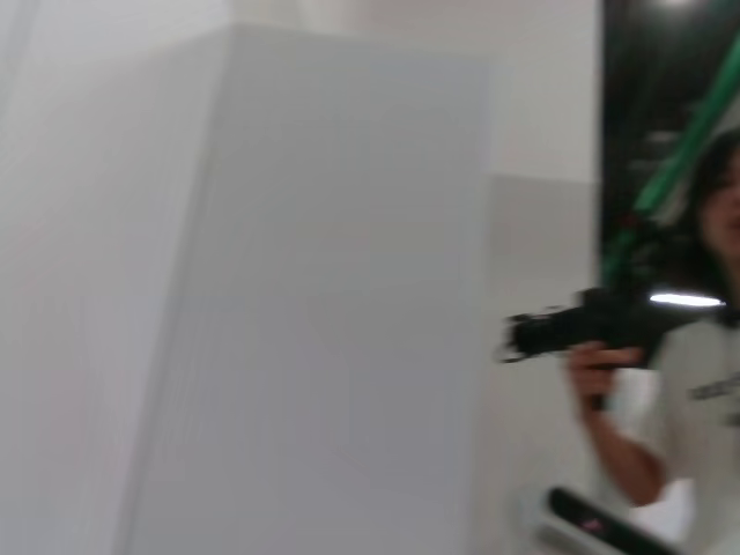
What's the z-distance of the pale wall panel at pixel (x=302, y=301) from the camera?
86.4 cm

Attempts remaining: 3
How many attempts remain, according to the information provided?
3 attempts

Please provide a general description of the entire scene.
Plain white and pale grey surfaces fill most of this blurry view. At the right edge, a partly visible person in a light T-shirt holds a black camera, with a dark background and a green diagonal bar behind. A rounded object with a dark face appears near the bottom right.

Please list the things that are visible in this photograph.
Pale panels, a person in a light shirt, a black camera, a green bar, a bright strip of light and a rounded object with a dark face are visible.

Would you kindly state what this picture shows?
The picture shows a blurred view of pale, flat surfaces with a person holding a camera at the right-hand side.

